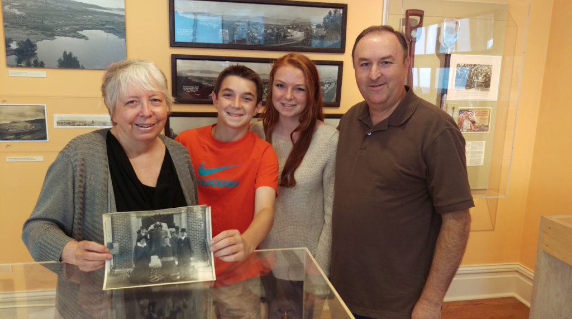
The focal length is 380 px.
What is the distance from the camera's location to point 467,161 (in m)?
3.21

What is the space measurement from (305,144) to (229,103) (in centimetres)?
47

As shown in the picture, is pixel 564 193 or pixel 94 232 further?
pixel 564 193

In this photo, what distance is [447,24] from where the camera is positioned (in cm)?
298

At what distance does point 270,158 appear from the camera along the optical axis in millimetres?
1883

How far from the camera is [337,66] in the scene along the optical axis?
291 cm

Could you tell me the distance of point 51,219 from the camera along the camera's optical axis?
1.35 metres

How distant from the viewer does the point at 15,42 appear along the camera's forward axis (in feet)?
8.09

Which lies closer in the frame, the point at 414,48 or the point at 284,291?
the point at 284,291

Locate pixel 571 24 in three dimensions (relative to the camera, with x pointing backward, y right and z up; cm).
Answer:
(-296, 225, 106)

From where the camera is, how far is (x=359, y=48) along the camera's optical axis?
1.80 m

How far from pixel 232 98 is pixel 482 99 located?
7.53ft

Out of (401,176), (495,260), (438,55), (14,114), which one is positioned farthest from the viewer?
(495,260)

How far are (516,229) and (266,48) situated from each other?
9.25ft

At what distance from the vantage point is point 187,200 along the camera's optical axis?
1.60m

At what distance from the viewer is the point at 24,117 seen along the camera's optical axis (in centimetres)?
255

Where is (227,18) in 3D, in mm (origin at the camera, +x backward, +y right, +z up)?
(-2715, -421, 1016)

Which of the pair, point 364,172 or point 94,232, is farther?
point 364,172

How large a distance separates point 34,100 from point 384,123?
2.32 m

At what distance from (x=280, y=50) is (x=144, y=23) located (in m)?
0.98

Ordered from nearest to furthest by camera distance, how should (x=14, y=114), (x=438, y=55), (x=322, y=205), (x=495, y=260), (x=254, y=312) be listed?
(x=254, y=312), (x=322, y=205), (x=14, y=114), (x=438, y=55), (x=495, y=260)

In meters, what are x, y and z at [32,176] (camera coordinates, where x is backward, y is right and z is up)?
(-2.63, -1.78, -0.12)

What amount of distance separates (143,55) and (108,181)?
60.6 inches
